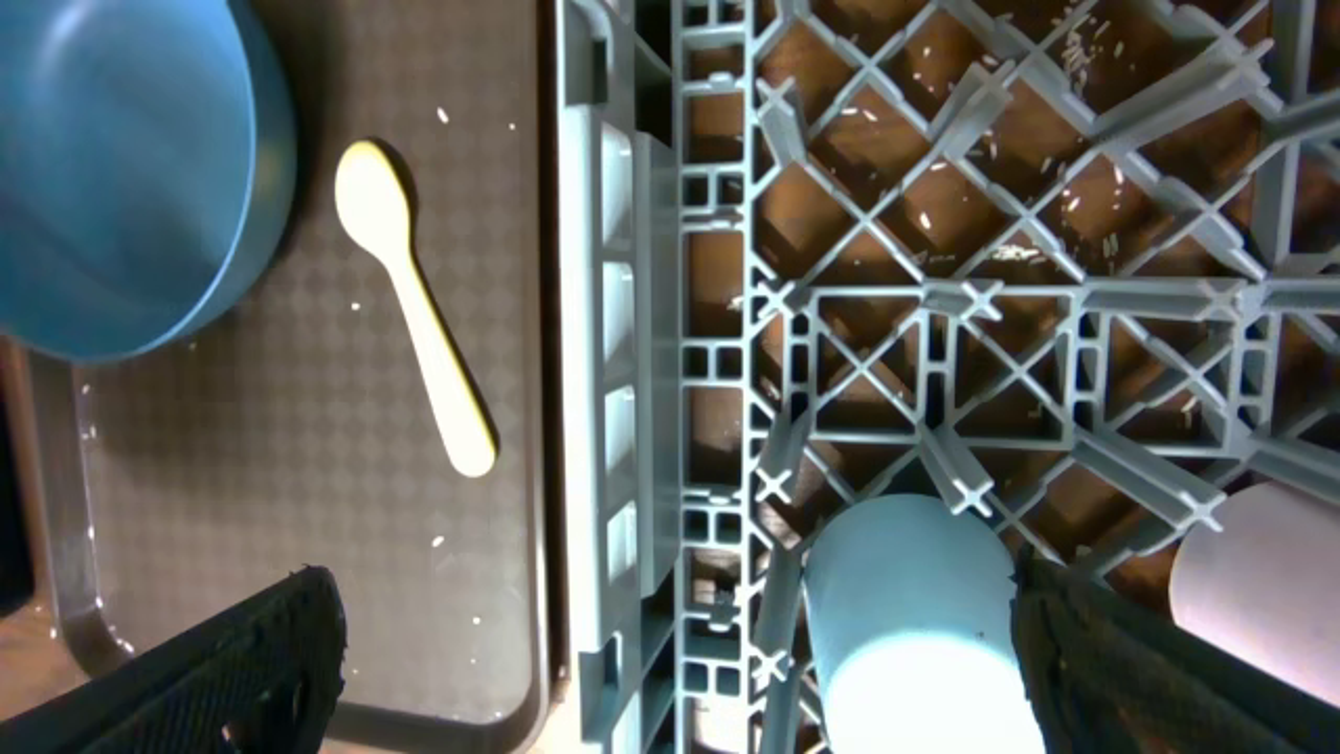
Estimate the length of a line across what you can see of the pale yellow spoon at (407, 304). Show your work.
Physical size ≈ 15.9 cm
Edge pixels: (350, 147), (470, 475)
Size in the image = √((470 − 350)² + (475 − 147)²) = 349 px
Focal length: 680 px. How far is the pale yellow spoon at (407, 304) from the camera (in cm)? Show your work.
Depth = focal length × physical size ÷ size in the image = 680 × 15.9 ÷ 349 = 31.0 cm
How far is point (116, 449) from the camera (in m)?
0.37
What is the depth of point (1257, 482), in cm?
23.2
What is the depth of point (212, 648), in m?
0.07
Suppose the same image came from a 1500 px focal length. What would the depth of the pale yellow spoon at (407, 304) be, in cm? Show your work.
Depth = focal length × physical size ÷ size in the image = 1500 × 15.9 ÷ 349 = 68.3 cm
